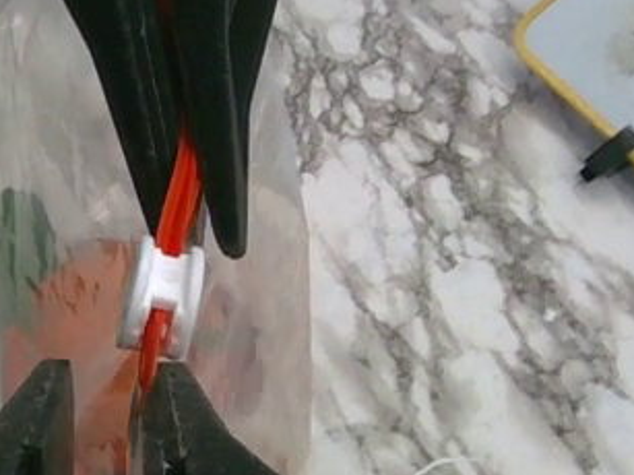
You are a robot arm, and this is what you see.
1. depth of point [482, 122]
571 millimetres
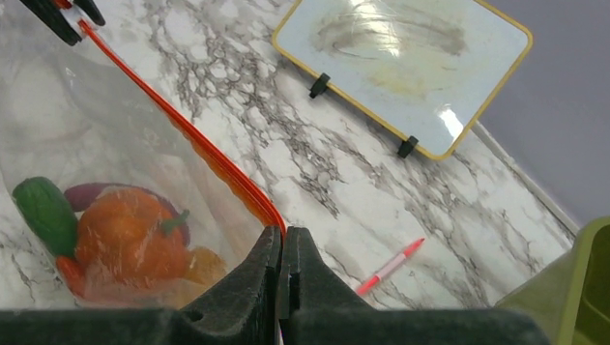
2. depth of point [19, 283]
337 millimetres
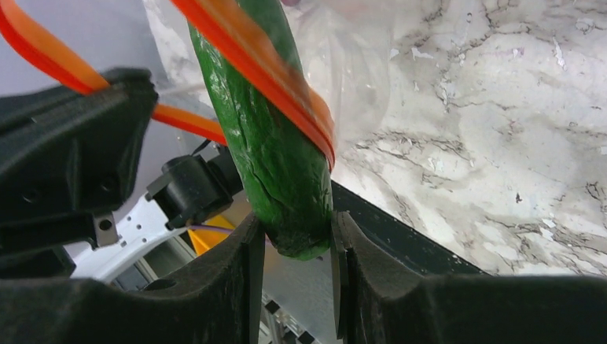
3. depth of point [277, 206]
115 millimetres
